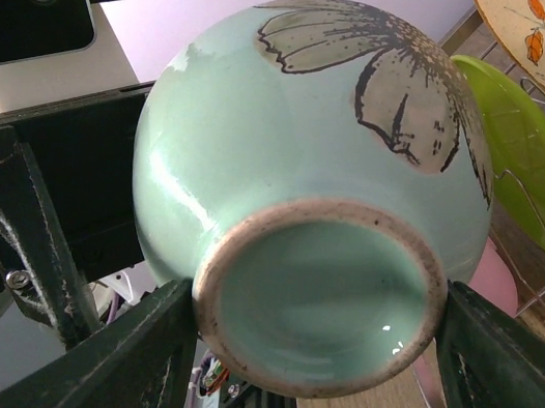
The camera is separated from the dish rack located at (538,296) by 25.3 centimeters.
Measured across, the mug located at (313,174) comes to 8.2 centimeters.
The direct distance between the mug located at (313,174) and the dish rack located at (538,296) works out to 24.1 centimeters.
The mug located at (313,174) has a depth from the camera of 7.8 centimeters.
